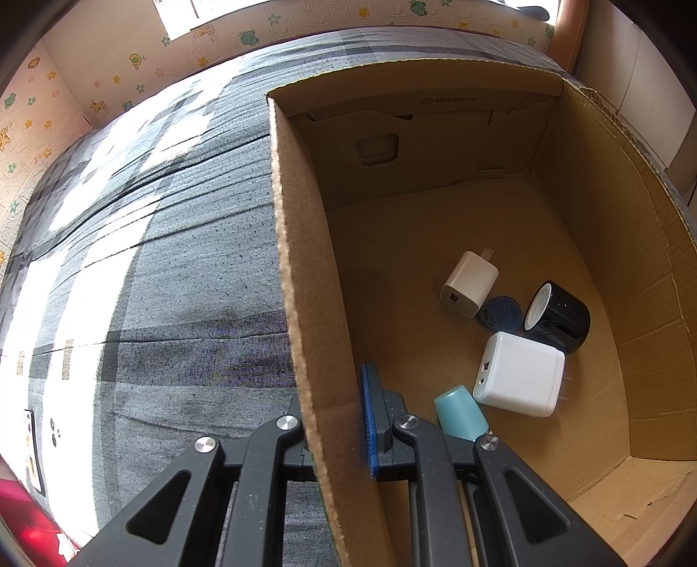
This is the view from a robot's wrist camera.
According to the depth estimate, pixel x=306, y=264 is 84 mm from the camera.
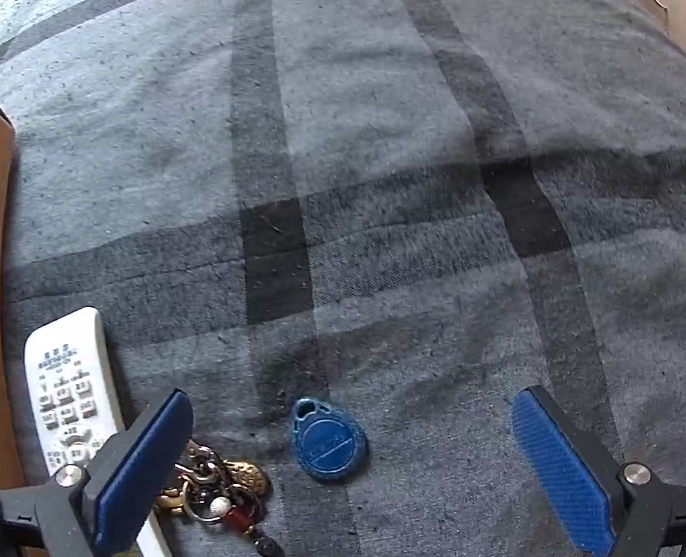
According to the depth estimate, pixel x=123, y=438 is 81 mm from the camera.
